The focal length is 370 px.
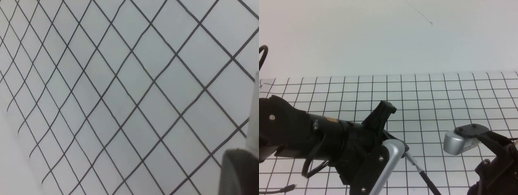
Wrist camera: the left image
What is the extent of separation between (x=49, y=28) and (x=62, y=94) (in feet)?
0.375

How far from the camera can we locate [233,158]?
0.347 feet

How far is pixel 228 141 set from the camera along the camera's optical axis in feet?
1.324

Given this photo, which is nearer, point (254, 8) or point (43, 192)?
point (254, 8)

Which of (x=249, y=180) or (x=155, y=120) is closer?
(x=249, y=180)

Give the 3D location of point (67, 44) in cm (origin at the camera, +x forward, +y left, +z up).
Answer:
(58.7, 9.8, 8.4)

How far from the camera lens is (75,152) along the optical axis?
0.597 meters

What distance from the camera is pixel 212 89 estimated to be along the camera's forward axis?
410 mm

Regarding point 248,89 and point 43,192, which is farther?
point 43,192

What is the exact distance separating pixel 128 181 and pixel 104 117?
95mm

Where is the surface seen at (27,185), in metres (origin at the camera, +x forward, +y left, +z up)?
(0.629, 0.170, -0.148)

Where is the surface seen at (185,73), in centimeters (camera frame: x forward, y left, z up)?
(43.4, -6.4, 2.8)

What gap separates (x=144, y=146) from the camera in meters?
0.490

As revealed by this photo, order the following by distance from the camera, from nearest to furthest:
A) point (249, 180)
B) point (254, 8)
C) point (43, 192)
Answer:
point (249, 180)
point (254, 8)
point (43, 192)

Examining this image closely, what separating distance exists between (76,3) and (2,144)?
0.284 m

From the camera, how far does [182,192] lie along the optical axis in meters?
0.454

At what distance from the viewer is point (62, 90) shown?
1.991 ft

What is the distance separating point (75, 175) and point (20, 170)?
10.6cm

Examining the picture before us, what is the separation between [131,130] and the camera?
504 millimetres

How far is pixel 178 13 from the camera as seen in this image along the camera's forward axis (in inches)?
17.00

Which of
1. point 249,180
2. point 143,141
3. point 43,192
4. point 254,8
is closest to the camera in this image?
point 249,180

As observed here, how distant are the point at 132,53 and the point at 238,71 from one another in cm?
14.9

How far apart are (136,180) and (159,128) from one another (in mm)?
86
